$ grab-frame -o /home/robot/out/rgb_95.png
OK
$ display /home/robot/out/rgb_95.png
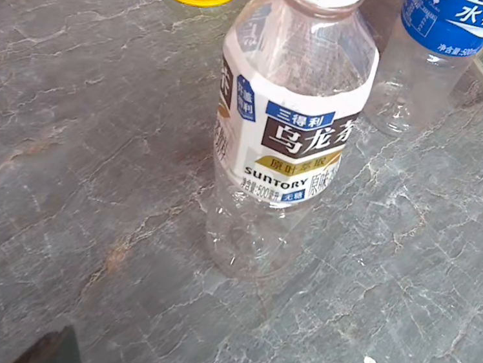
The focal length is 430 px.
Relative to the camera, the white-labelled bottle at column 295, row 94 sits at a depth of 6 in.
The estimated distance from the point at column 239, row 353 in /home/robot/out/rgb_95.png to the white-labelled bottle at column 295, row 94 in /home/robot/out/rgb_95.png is 7 in.
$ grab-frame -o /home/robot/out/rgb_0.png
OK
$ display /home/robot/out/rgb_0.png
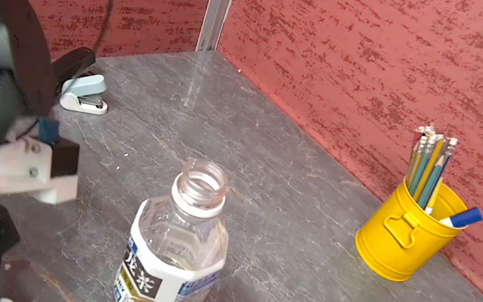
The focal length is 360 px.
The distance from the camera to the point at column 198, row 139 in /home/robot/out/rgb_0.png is 23 in.
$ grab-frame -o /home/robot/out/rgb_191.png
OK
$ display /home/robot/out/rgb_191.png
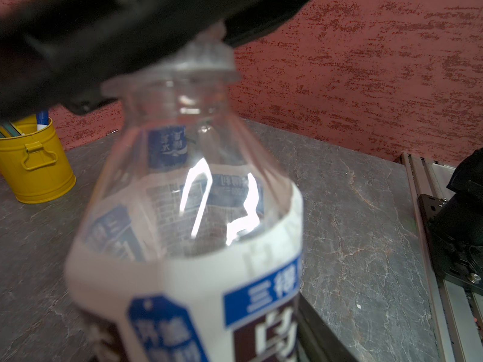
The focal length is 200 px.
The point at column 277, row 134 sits 25 in from the camera.
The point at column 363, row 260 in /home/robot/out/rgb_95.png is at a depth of 12 in.
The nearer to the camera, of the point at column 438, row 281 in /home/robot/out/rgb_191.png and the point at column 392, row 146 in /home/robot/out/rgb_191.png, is the point at column 438, row 281 in /home/robot/out/rgb_191.png.
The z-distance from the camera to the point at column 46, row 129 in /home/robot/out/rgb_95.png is 13 in.
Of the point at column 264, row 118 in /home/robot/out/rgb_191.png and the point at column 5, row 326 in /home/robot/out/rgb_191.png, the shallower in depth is the point at column 5, row 326 in /home/robot/out/rgb_191.png.
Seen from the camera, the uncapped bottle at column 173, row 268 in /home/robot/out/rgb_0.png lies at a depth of 8 in.
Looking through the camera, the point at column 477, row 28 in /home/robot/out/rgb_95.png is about 10 in away.
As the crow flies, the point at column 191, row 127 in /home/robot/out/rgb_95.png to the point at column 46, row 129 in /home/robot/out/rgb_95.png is 4 in.
